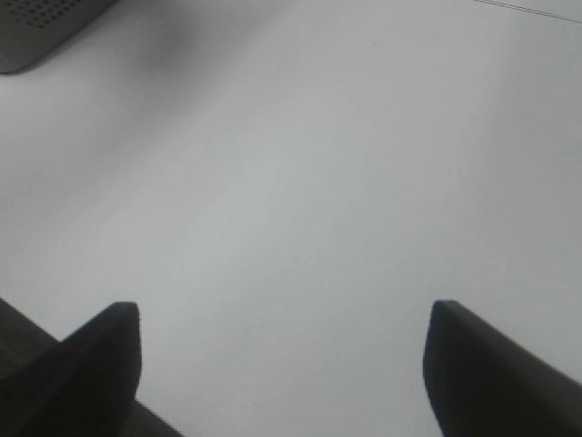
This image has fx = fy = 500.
(1) Tell me which of pixel (x=326, y=318) and pixel (x=124, y=351) sits nearer to the lens.
Solution: Pixel (x=124, y=351)
(2) Point to the bare white table, then give the depth in cm.
Solution: (x=292, y=164), 45.9 cm
(3) depth from camera for pixel (x=83, y=260)
Solution: 42.5 cm
